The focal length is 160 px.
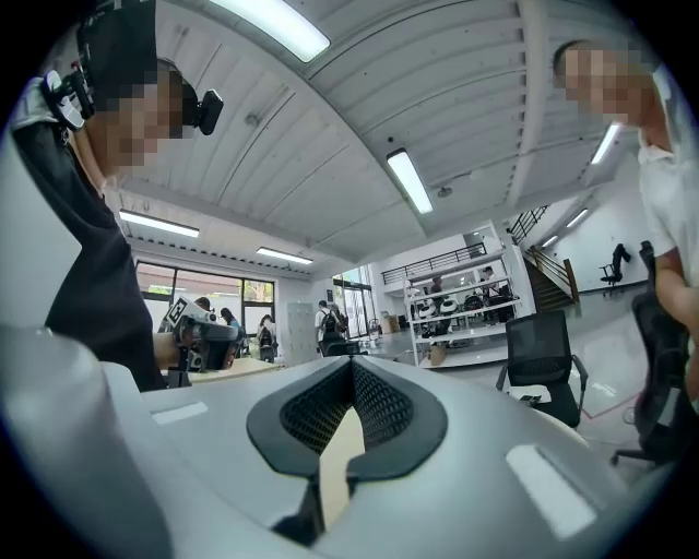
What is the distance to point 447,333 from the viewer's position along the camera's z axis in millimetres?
2793

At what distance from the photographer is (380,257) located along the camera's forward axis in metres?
4.098

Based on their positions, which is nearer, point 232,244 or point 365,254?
point 232,244

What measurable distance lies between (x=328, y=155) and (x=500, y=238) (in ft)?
11.040

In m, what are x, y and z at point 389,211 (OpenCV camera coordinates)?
(0.663, -1.115, 2.676)

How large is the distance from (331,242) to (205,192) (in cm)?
247.0

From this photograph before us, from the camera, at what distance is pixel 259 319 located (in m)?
4.106

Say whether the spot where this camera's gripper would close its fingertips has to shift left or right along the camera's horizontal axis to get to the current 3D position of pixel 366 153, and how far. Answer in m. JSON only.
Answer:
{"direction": "right", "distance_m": 0.159}

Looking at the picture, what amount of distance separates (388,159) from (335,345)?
1.746 metres

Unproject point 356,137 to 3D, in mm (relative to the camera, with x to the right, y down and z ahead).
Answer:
(51, -1221, 1187)

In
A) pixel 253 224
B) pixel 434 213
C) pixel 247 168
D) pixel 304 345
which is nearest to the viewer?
pixel 247 168

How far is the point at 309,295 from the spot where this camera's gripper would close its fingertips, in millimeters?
5451

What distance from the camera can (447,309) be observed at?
2.611m

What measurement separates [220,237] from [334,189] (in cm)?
235.1

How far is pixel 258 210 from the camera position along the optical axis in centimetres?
215.6

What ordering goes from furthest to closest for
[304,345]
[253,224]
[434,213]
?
[304,345] → [434,213] → [253,224]

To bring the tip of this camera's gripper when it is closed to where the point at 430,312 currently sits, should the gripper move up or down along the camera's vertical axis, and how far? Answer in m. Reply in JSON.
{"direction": "down", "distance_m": 0.622}

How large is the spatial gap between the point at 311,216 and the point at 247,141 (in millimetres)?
1477

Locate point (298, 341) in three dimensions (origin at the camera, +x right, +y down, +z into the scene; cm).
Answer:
(-139.0, 174.4, 410.0)

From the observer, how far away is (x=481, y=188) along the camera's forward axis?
2.120m

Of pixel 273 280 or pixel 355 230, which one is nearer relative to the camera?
pixel 355 230

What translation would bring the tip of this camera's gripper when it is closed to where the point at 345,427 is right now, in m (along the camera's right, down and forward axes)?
(-0.016, 0.621, 0.469)

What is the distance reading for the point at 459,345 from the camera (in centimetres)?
281.5

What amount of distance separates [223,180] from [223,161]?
0.301 meters

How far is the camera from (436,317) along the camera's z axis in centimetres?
268.2

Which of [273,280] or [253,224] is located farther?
[273,280]

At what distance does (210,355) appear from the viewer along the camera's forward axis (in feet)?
0.814
